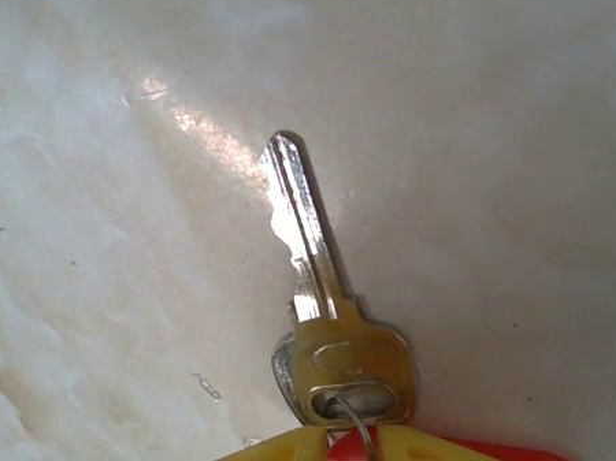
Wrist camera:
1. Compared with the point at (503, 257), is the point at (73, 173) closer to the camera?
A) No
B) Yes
A)
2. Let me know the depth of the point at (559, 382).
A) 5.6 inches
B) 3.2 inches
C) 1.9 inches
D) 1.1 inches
B)
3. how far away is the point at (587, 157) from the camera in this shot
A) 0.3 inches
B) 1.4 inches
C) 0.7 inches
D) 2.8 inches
D)
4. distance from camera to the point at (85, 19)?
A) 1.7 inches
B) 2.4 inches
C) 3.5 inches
C)
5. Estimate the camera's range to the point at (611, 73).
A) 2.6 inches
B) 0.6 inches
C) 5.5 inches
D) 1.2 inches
A)
